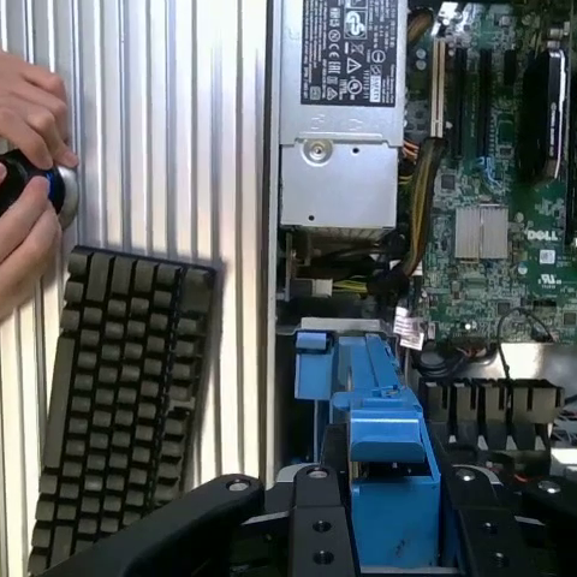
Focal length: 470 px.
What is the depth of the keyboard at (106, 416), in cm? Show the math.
Physical size ≈ 12.1 cm
Opposite edges: (49, 409), (191, 428)
Size in pixels = √((191 - 49)² + (428 - 409)²) = 143 px
Depth = focal length · physical size / size in pixels = 470 · 12.1 / 143 = 39.8 cm
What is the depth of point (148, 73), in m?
0.418
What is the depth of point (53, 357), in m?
0.430
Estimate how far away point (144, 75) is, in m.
0.418
